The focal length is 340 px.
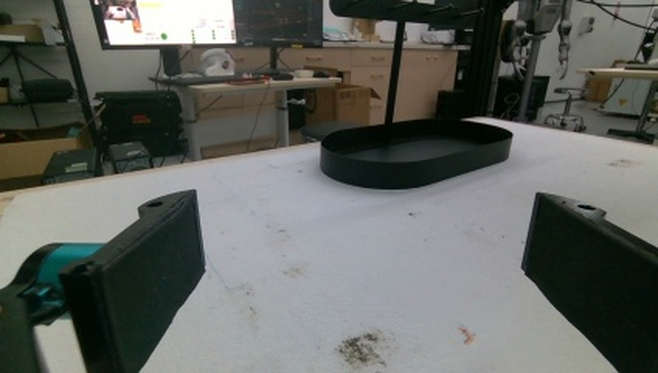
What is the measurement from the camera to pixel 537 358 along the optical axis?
15.7cm

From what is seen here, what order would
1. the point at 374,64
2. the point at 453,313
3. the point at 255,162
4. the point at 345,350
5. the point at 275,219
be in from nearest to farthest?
the point at 345,350 → the point at 453,313 → the point at 275,219 → the point at 255,162 → the point at 374,64

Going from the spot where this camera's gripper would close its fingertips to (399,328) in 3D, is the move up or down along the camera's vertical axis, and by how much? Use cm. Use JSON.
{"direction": "down", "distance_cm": 6.7}

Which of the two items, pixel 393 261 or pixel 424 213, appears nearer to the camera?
pixel 393 261

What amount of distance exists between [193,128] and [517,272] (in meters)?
1.535

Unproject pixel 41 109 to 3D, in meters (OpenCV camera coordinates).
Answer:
(-1.724, -0.459, 2.005)

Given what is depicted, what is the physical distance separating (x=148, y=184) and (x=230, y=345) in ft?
0.876

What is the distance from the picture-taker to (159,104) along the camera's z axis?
1.766 m

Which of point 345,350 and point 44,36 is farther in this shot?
point 44,36

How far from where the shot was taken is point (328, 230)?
27.6 cm

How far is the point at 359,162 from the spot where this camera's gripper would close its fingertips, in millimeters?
247

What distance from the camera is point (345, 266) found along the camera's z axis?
22.7 centimetres

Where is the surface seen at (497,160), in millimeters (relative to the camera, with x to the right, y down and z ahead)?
(222, -33, 437)

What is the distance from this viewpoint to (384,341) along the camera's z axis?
0.540 ft

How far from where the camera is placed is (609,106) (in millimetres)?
2729

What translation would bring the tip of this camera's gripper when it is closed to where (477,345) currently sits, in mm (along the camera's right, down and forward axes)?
(63, 72, 51)

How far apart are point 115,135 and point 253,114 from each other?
729mm

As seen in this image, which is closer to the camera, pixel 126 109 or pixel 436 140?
pixel 436 140

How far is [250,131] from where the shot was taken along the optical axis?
1.782m

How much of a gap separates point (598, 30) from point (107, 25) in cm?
356.4

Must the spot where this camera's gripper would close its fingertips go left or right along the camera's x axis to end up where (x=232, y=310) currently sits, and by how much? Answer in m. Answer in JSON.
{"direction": "left", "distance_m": 0.063}

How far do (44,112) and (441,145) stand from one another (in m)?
2.435

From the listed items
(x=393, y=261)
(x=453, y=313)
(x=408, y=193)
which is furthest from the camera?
(x=408, y=193)

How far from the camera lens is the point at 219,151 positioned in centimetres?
173.9

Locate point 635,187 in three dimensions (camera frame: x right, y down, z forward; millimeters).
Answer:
(347, 2, 376)

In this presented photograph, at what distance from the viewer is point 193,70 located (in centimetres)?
151.1

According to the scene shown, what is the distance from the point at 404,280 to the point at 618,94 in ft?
11.281
